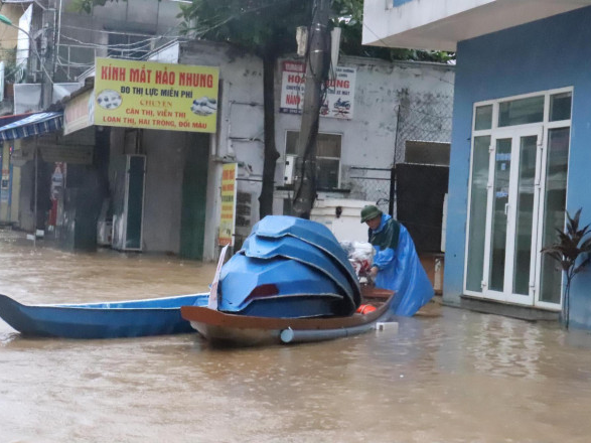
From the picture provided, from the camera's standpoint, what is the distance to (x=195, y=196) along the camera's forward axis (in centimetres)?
2236

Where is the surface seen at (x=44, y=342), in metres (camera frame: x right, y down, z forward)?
(-2.46, 1.19, 9.04)

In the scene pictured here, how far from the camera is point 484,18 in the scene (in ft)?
38.9

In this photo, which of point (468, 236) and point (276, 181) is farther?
point (276, 181)

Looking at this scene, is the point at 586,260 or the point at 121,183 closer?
the point at 586,260

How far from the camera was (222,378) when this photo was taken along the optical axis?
7.50 m

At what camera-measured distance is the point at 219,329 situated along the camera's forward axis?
857 centimetres

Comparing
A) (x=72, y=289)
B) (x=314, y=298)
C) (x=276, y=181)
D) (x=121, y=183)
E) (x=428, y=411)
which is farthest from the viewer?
(x=121, y=183)

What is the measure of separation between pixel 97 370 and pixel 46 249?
16382 millimetres

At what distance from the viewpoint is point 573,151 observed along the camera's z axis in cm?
1093

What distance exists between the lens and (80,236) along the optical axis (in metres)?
23.2

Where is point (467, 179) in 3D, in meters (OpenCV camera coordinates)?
(2.47, -0.60, 13.25)

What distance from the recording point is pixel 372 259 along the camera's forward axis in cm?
1137

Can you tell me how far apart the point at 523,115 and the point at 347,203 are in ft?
16.0

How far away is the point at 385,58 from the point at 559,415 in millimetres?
15698

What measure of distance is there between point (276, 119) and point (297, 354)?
41.2 ft

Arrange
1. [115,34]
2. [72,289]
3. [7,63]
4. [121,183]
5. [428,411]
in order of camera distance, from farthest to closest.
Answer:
[7,63], [115,34], [121,183], [72,289], [428,411]

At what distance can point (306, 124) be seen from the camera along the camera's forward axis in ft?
43.8

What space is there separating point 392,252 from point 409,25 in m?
3.37

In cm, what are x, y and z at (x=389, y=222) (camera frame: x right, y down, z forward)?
(119, 1, 1174)

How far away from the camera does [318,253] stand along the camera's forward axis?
9494 millimetres

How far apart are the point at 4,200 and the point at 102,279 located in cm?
2557
